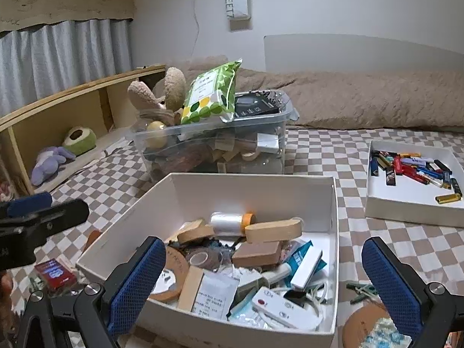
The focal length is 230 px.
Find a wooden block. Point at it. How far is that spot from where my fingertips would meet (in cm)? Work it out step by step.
Where the fingertips would meet: at (267, 235), depth ≈ 12.9 cm
Wooden block: at (289, 229), depth ≈ 34.5 cm
Ahead = object depth − fingertip depth = 34.5 − 12.9 = 21.6 cm
Right of the fingertips ≈ 3.5 cm
Down from the fingertips ≈ 5.2 cm
Straight-line distance = √(ahead² + right² + down²) = √(21.6² + 3.5² + 5.2²) = 22.5 cm
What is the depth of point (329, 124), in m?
0.883
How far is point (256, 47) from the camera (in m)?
1.112
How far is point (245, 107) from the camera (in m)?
0.485
